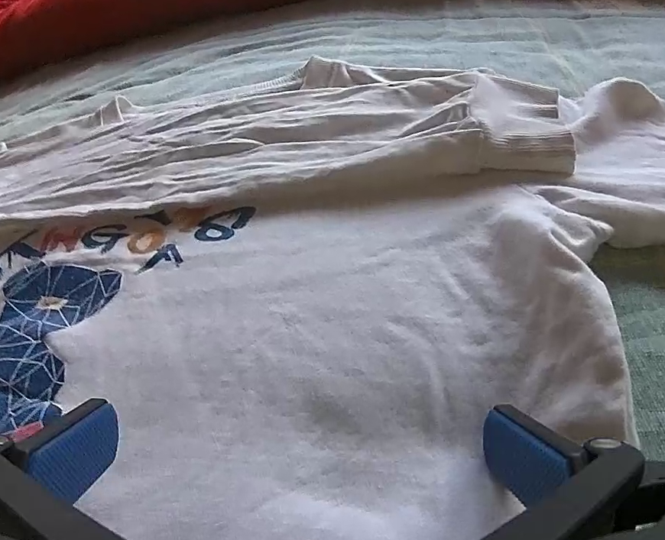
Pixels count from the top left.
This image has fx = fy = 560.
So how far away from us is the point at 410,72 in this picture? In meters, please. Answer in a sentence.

Measured from the camera, the point at 410,72 is 0.339 meters away.

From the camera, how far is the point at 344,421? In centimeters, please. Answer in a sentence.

The distance between the lens and the point at 344,421 is 15.3 centimeters.

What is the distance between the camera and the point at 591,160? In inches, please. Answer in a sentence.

The point at 591,160 has a depth from the camera of 9.3 inches.

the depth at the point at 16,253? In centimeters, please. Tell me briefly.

The depth of the point at 16,253 is 25.1 centimeters.

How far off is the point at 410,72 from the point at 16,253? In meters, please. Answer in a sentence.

The direct distance between the point at 16,253 and the point at 410,72 works out to 0.251 meters.

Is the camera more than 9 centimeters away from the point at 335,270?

Yes

